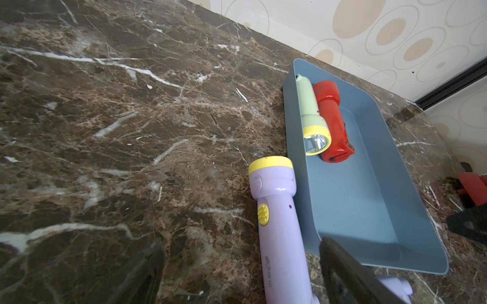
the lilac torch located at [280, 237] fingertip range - 5.4 cm
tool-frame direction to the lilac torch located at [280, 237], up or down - down
